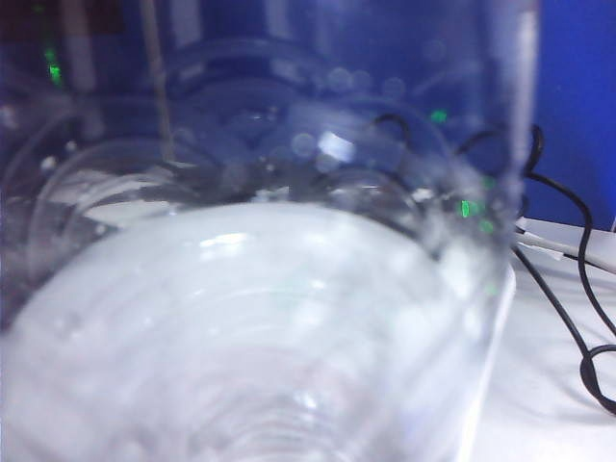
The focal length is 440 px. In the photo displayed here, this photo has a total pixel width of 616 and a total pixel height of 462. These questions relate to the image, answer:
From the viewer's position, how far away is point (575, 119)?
334 mm

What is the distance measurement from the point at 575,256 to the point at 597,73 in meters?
0.133

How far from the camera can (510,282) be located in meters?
0.281

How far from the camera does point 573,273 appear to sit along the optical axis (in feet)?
1.027

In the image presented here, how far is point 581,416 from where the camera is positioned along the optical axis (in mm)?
222

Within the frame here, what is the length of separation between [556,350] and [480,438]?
3.43 inches

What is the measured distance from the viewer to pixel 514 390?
234mm

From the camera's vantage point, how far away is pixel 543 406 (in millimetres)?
226

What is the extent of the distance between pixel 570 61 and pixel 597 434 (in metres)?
0.253

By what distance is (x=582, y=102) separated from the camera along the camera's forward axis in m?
0.327

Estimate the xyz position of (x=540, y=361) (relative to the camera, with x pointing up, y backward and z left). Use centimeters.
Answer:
(-7.4, -25.2, -12.9)

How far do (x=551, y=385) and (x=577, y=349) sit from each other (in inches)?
1.46

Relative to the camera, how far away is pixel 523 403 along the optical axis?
227 millimetres

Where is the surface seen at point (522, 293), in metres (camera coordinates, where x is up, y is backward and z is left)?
(-0.042, -0.299, -0.140)

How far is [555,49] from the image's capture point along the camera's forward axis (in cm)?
32.2

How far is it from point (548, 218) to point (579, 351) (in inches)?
5.51

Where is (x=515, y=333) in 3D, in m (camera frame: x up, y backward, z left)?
(-0.062, -0.269, -0.122)
